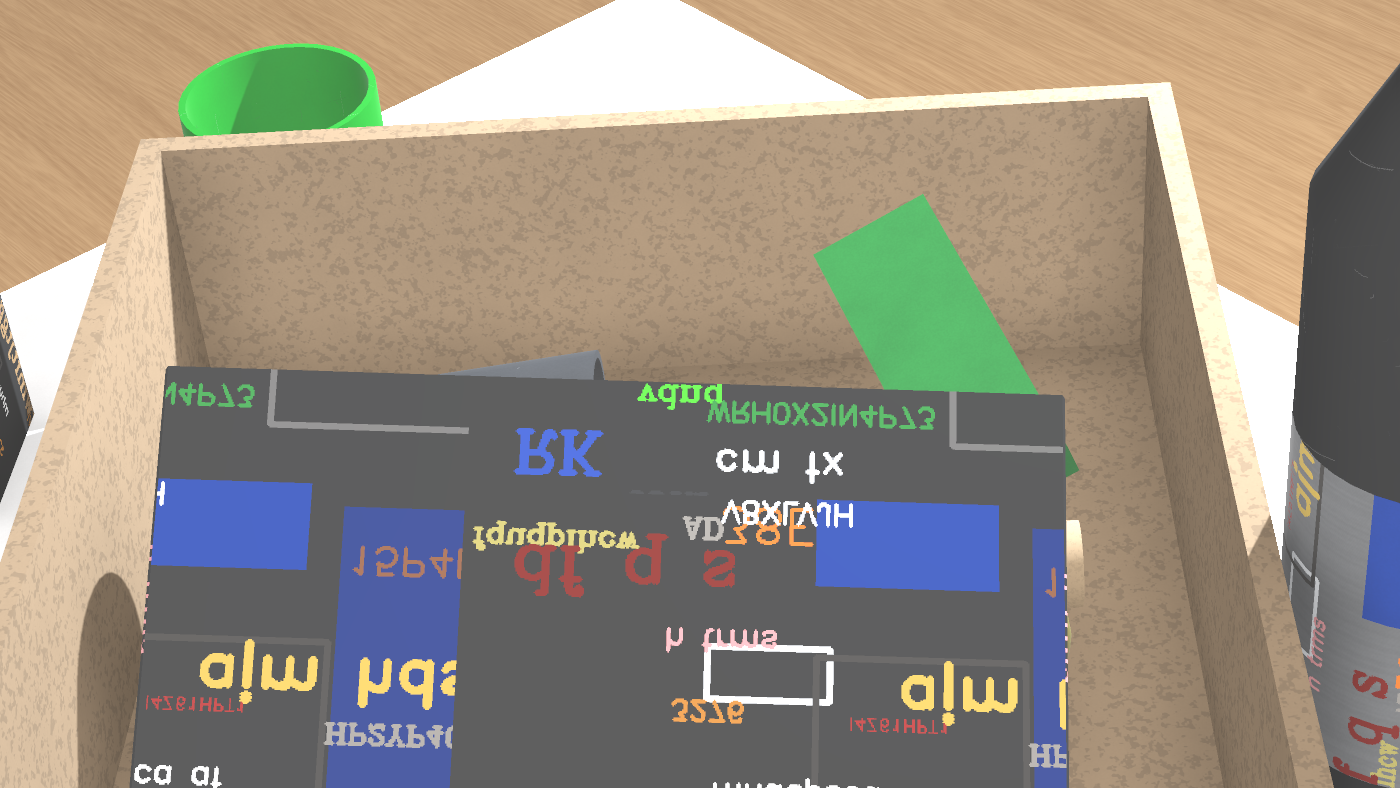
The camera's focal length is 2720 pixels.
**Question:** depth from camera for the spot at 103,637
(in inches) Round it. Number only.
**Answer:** 37

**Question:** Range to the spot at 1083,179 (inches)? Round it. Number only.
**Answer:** 42

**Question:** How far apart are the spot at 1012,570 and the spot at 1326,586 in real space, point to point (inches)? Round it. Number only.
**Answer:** 5

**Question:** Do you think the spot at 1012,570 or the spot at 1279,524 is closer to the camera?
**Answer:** spot at 1012,570

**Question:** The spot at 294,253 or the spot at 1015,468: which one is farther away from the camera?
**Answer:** spot at 294,253

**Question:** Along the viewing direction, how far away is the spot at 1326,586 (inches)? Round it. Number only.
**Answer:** 32

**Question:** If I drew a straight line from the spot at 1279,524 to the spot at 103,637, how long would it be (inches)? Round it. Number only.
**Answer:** 17

